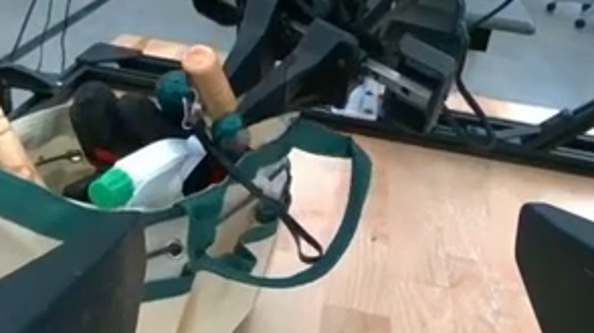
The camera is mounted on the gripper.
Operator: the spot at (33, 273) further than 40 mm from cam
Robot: Yes.
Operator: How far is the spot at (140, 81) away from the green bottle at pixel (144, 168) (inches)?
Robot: Around 17.8 in.
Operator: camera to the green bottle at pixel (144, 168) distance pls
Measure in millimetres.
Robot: Around 292 mm.
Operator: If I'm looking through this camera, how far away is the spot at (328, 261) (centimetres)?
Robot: Around 36.2 cm.
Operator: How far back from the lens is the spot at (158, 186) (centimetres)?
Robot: Around 29.6 cm.
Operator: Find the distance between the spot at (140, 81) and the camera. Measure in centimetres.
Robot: Around 72.1 cm.
